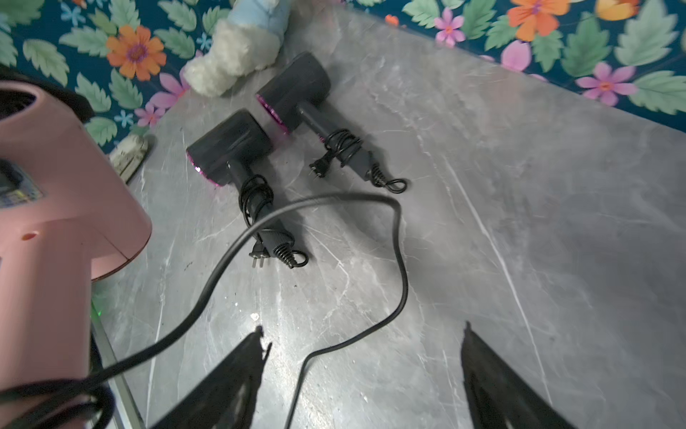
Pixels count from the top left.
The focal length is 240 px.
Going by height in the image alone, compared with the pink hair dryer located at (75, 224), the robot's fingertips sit lower.
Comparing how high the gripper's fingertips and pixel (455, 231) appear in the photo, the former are lower.
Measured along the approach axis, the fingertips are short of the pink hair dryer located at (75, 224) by 0.077 meters.
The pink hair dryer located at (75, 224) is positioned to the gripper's left.
